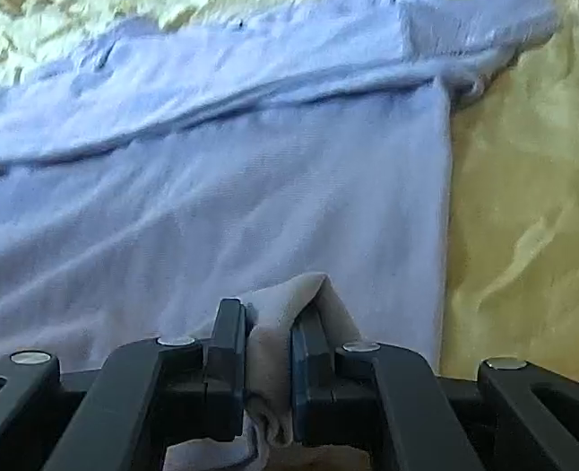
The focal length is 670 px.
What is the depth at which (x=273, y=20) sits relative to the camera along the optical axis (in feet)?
1.637

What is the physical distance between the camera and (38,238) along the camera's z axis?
32.6 centimetres

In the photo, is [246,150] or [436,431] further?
[246,150]

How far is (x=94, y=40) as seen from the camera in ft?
1.765

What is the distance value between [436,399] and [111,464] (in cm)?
4.0

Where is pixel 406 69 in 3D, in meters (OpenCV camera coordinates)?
(0.063, -0.088, 0.347)

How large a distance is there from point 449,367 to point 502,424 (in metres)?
0.137

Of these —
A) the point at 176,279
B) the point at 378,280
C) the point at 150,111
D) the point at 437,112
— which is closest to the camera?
the point at 378,280

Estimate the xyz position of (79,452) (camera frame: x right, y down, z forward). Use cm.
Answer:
(-2.2, 2.4, 6.7)

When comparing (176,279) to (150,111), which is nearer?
(176,279)

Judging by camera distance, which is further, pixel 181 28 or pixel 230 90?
pixel 181 28

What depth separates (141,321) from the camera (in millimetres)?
265

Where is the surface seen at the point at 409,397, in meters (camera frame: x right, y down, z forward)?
(0.015, 0.021, 0.083)

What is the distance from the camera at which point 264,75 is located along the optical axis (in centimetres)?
40.2

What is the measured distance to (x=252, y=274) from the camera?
27.0cm

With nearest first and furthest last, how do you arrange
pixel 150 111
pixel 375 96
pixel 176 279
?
pixel 176 279, pixel 375 96, pixel 150 111

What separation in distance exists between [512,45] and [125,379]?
339mm

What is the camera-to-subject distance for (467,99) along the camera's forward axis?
0.335m

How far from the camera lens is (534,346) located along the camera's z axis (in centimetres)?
21.0

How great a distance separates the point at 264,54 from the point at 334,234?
206mm

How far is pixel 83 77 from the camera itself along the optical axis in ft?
1.564

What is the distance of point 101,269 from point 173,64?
0.720ft

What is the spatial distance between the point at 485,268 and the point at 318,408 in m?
0.166
